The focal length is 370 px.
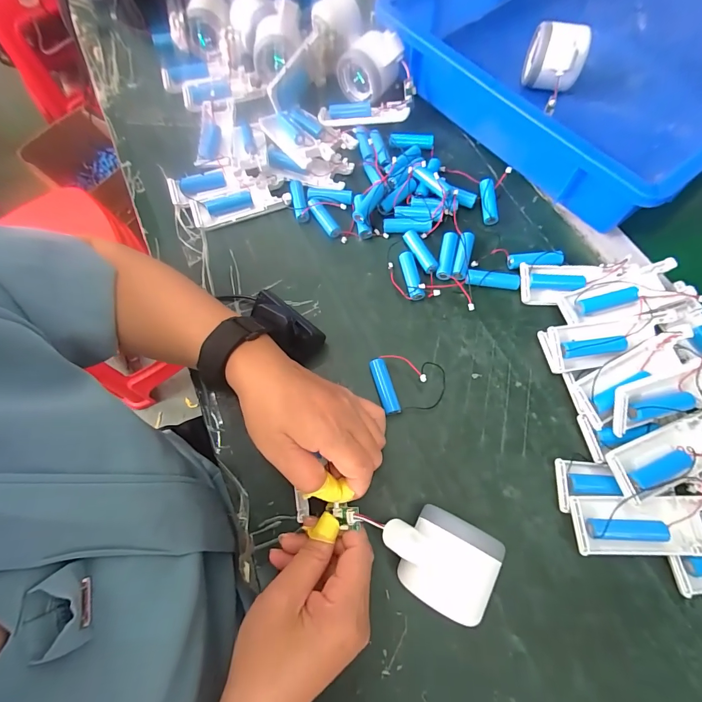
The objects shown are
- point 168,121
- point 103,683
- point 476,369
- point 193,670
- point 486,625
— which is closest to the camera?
point 103,683

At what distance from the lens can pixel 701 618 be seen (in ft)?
0.859

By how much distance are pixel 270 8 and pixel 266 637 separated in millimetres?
608

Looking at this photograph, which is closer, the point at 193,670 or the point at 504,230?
the point at 193,670

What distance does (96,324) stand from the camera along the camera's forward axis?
0.928 ft

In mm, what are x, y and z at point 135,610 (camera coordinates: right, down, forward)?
(-134, 161, 230)

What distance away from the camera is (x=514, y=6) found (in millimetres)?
486

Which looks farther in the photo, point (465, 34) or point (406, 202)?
point (465, 34)

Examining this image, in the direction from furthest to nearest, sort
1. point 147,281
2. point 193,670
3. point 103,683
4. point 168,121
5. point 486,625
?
point 168,121, point 147,281, point 486,625, point 193,670, point 103,683

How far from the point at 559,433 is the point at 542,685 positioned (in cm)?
17.5

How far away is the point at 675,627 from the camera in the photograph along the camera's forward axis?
0.858 feet

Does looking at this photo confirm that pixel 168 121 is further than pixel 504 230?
Yes

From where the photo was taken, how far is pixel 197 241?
1.295 feet

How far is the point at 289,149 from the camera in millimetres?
421

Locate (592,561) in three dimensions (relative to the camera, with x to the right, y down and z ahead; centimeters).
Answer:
(18.2, 15.9, 27.9)

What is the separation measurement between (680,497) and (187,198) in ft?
1.695

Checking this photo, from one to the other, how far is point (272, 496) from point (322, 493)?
0.062 m

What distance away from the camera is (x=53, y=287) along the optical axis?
10.19 inches

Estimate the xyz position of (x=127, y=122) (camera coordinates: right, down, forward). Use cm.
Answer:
(-28.5, -29.2, 47.3)

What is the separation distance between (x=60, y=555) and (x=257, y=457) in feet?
0.451

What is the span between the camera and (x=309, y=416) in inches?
9.75

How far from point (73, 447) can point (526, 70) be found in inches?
22.69

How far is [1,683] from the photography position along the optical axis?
0.569 feet
